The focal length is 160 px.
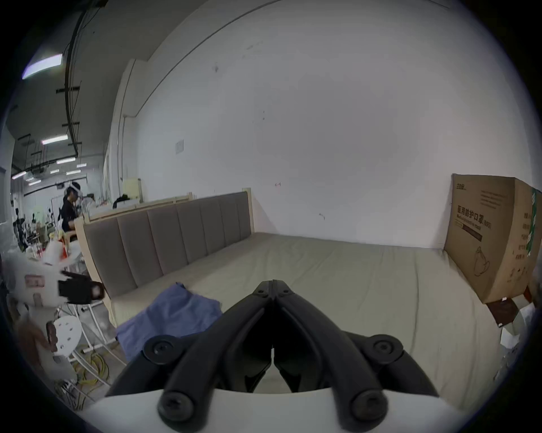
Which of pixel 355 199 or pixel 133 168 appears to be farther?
pixel 133 168

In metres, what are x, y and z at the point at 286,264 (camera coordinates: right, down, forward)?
(0.080, 0.240, 0.777)

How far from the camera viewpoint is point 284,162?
1.11 metres

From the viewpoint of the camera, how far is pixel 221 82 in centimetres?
120.1

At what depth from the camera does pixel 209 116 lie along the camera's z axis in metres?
1.37

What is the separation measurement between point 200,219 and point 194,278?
34.8 cm

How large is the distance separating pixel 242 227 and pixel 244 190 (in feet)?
1.01

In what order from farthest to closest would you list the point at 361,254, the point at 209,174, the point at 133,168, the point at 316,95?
the point at 133,168
the point at 209,174
the point at 316,95
the point at 361,254

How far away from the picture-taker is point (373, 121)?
74.2cm

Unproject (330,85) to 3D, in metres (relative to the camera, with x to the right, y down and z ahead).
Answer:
(0.406, -0.894, 0.796)

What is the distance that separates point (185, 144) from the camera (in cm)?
163.9

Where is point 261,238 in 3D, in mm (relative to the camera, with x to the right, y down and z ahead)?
(-69, 162, 1177)

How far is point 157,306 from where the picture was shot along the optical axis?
430 mm

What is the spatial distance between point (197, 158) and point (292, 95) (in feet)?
3.85

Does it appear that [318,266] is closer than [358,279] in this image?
No

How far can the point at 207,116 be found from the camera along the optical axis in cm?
137.5

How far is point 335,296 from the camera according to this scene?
0.50 metres

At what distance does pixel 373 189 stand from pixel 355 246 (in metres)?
0.37

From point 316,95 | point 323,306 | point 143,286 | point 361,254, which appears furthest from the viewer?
point 316,95

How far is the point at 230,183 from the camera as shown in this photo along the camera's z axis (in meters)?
1.41

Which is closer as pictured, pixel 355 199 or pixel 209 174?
pixel 355 199

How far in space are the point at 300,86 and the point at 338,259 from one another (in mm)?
1185

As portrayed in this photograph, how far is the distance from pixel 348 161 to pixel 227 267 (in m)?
0.94
